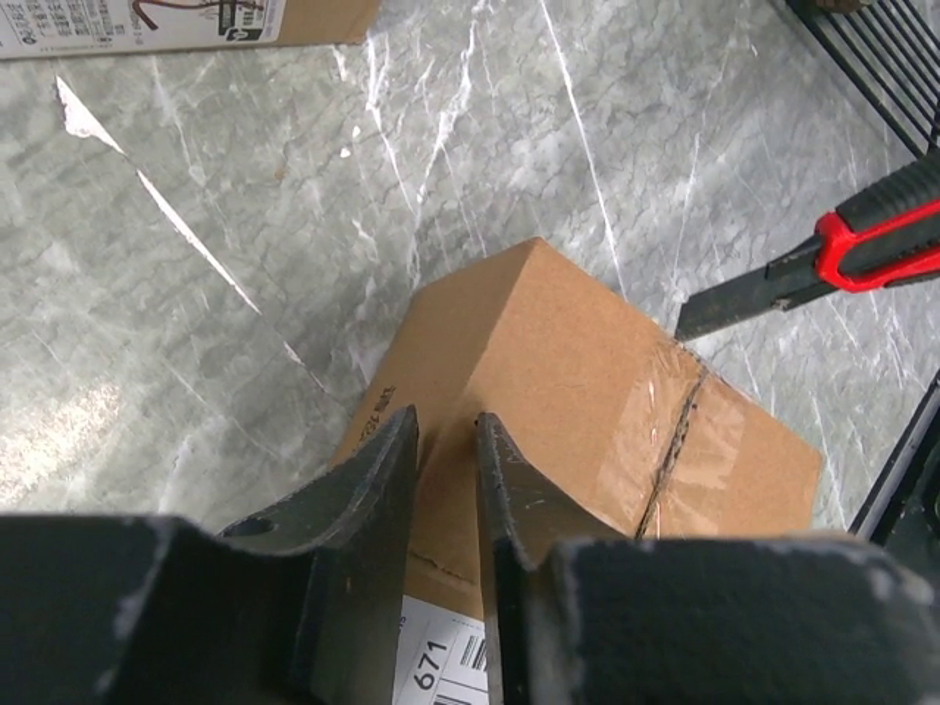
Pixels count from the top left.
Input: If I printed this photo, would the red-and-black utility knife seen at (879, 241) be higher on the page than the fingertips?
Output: yes
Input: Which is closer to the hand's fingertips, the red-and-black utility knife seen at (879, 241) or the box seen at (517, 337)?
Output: the box
